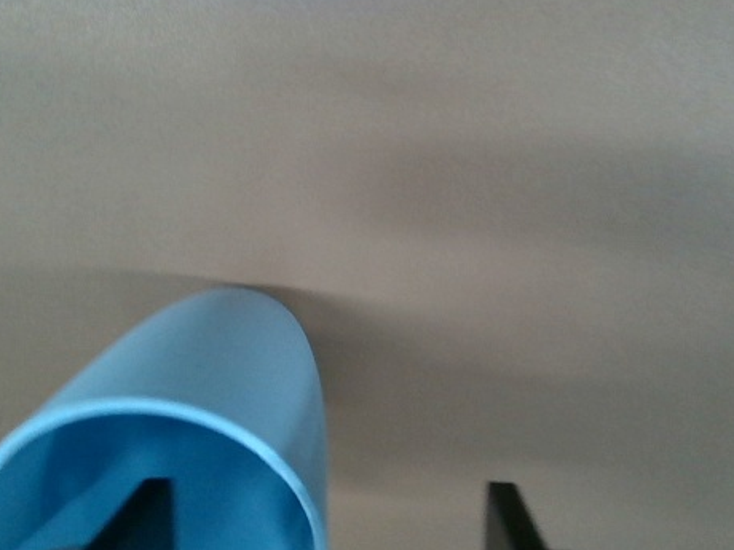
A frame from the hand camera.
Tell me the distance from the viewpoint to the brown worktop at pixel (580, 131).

Approximately 20.7 cm.

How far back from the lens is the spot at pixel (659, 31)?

Approximately 19.7 cm.

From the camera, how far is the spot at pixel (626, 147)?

Approximately 20.8 cm.

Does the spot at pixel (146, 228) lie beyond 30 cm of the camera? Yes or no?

No.

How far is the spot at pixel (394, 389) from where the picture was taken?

Approximately 23.7 cm.

